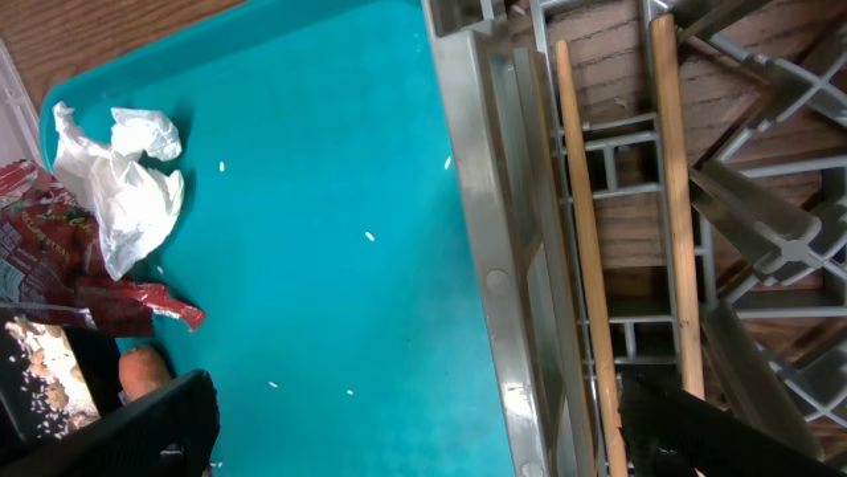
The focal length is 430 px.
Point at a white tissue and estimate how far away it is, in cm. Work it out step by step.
Position in the image: (130, 196)
Edge pixels: (71, 191), (183, 188)
Span in the image = sqrt((183 - 71)^2 + (191 - 188)^2) = 112 px
Real span: about 6.1 cm
Distance = focal length * real span / span in the image = 430 * 6.1 / 112 = 23.4 cm
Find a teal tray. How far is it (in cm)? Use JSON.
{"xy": [293, 85], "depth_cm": 21.4}
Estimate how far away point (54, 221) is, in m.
0.235
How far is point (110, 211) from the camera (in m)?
0.245
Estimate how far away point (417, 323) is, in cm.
22.7
